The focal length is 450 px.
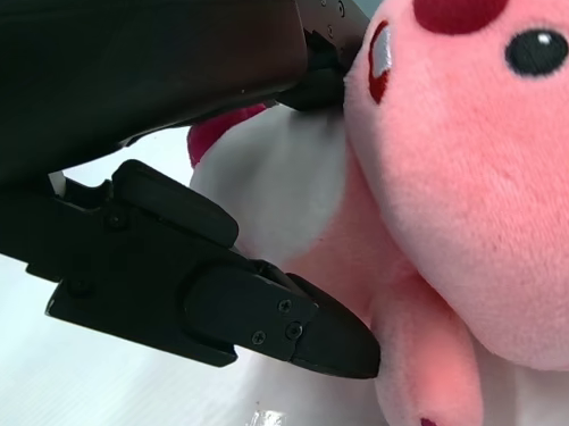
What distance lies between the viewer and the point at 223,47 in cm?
7.5

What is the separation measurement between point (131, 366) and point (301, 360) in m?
0.149

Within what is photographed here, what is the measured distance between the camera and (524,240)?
0.073 m

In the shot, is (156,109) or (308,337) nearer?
(156,109)

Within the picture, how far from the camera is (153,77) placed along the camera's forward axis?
0.068 m

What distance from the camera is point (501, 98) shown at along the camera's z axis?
75 millimetres

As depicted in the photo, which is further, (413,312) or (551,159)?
(413,312)

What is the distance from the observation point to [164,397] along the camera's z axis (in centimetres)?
19.5

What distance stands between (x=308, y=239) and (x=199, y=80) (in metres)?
0.054

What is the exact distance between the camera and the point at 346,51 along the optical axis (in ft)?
0.391

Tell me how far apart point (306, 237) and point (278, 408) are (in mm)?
78

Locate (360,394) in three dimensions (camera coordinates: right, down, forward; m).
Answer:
(0.025, 0.060, 0.149)

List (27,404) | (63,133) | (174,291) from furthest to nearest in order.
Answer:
(27,404)
(174,291)
(63,133)

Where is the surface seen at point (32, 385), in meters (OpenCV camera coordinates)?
(-0.136, 0.093, 0.254)

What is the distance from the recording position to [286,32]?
8.7 cm

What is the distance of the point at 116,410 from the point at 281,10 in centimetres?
18.9

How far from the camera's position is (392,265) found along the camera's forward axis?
0.117 meters
